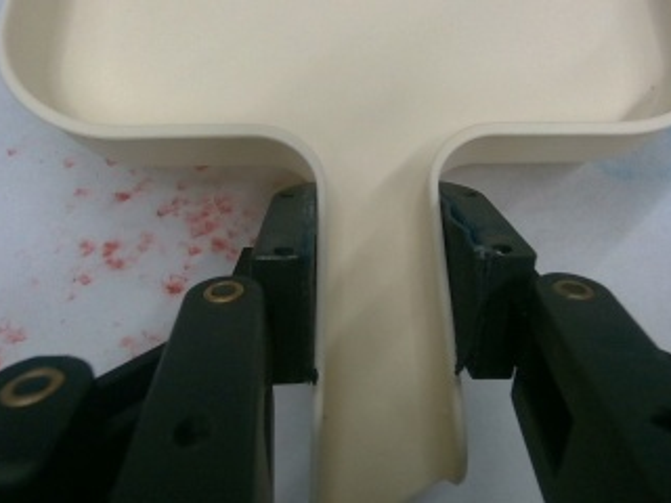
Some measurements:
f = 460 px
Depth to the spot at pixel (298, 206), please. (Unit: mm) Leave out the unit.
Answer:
97
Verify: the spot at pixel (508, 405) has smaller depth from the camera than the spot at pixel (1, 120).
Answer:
Yes.
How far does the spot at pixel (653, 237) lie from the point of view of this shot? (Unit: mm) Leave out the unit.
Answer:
126
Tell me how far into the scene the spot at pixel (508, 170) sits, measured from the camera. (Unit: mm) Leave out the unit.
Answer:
128
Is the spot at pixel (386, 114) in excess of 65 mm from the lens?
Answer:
Yes.
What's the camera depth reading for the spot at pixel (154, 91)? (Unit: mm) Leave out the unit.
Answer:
123
